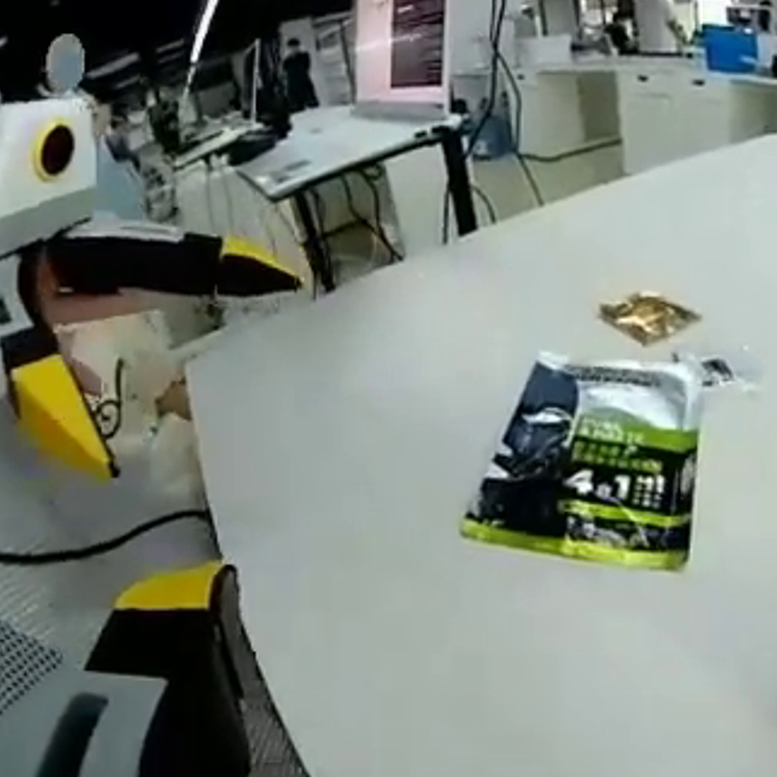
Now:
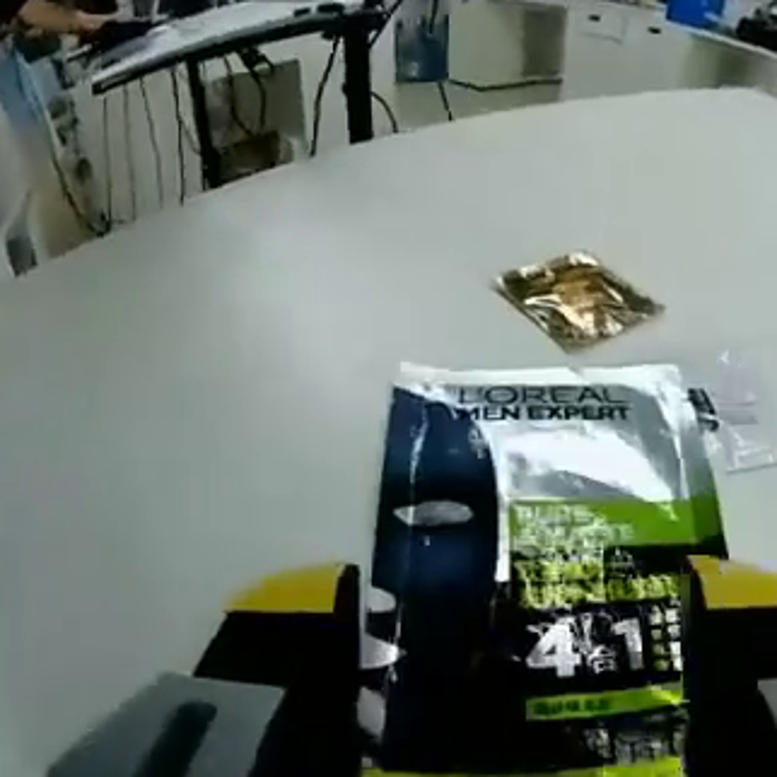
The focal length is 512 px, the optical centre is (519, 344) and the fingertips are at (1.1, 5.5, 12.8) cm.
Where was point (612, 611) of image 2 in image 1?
[617, 471]
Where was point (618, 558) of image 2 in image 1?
[630, 448]
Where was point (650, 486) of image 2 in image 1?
[663, 420]
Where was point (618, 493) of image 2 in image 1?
[642, 420]
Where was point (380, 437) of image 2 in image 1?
[522, 386]
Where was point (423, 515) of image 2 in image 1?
[537, 418]
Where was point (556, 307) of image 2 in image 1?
[634, 322]
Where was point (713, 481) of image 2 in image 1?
[699, 423]
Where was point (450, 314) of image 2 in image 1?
[564, 331]
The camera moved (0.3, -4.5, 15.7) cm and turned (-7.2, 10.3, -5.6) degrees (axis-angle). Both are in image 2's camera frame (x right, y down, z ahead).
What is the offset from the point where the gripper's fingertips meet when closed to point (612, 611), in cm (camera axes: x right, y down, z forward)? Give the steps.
Same point in image 1: (617, 471)
Lens distortion: too large to triangulate
Depth ≈ 13.7 cm
Right of the camera ≈ 2.8 cm
Down from the camera ≈ 8.0 cm
From the fingertips = (right, down, depth) − fingertips = (2.8, 8.0, 13.7) − (1.1, 5.5, 12.8) = (1.7, 2.5, 0.9) cm
Between the fingers? no
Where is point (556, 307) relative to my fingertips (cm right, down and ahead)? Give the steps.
Same point in image 1: (634, 322)
Lens distortion: small
With the camera's turn undone = (634, 322) rotated by (7.2, -10.3, 5.6) degrees = (546, 265)
Disparity in y = 265 − 307 = -42 px
Pixels from centre = 265 − 344 = -79 px
Depth = (focal length × move down − pixels from centre × move ahead) ÷ disparity = (512 × (-4.5) − (-79) × 15.7) ÷ (-42) = (-2304 − (-1240.3)) ÷ (-42) = -1063.7 ÷ (-42) = 25.3 cm
Right of the camera = (x − centre x) × depth ÷ focal length = (556 − 519) × 25.3 ÷ 512 = 1.8 cm
Down from the camera = (y − centre y) × depth ÷ focal length = (307 − 344) × 25.3 ÷ 512 = -1.8 cm
From the fingertips = (right, down, depth) − fingertips = (1.8, -1.8, 25.3) − (1.1, 5.5, 12.8) = (0.7, -7.3, 12.5) cm
Between the fingers? no
